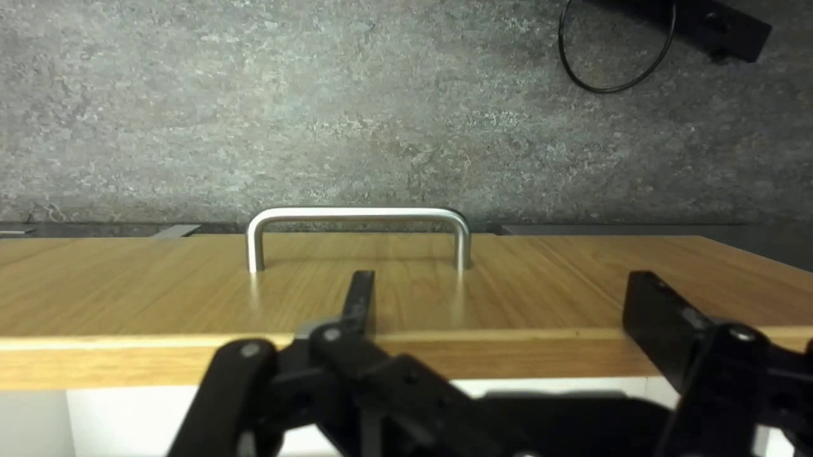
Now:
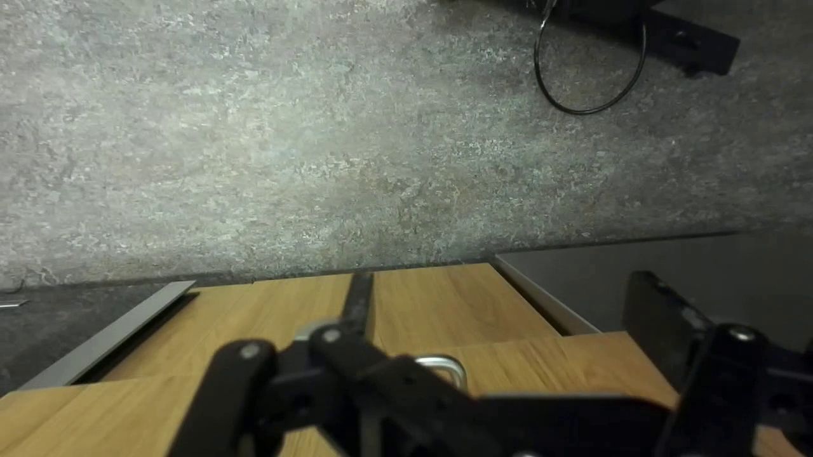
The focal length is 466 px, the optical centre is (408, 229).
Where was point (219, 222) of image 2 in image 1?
[228, 173]
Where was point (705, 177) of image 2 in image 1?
[722, 167]
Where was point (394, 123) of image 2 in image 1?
[410, 87]
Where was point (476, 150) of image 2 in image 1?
[491, 120]
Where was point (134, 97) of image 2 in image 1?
[152, 39]
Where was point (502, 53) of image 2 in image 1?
[526, 24]
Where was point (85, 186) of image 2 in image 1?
[97, 126]
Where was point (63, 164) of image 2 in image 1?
[77, 101]
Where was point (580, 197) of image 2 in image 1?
[592, 177]
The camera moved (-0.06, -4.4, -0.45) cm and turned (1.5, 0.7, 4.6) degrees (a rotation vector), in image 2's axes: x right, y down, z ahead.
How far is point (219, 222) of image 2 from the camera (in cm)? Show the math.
Match in image 1: (228, 173)
Lens distortion: small
Corrected for the turn = (228, 173) rotated by (-1.5, -0.7, -4.6) degrees = (218, 200)
Disparity in y = 200 - 222 = -22 px
Pixels from centre = 200 - 229 = -29 px
Depth = (focal length * move down - pixels from centre * move ahead) / disparity = (466 * (-4.4) - (-29) * (-0.45)) / (-22) = (-2050.4 - 13.05) / (-22) = -2063.45 / (-22) = 93.8 cm
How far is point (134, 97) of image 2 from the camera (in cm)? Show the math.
Match in image 1: (152, 39)
Lens distortion: small
Corrected for the turn = (152, 39) rotated by (-1.5, -0.7, -4.6) degrees = (133, 73)
Disparity in y = 73 - 97 = -24 px
Pixels from centre = 73 - 229 = -156 px
Depth = (focal length * move down - pixels from centre * move ahead) / disparity = (466 * (-4.4) - (-156) * (-0.45)) / (-24) = (-2050.4 - 70.2) / (-24) = -2120.6 / (-24) = 88.4 cm
